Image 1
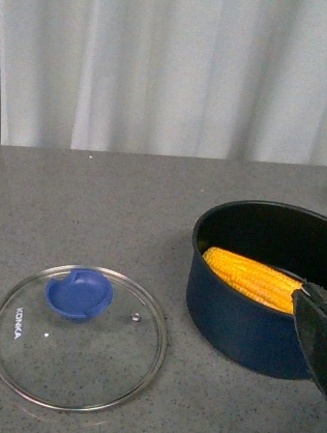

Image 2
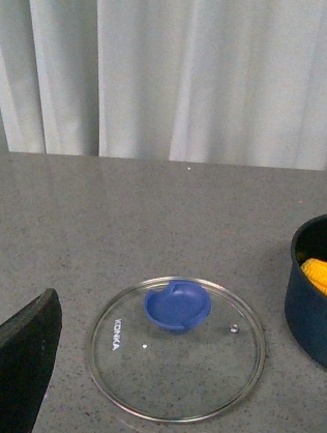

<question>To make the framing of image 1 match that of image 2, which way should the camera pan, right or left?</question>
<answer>Left.</answer>
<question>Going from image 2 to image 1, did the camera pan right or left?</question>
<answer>Right.</answer>
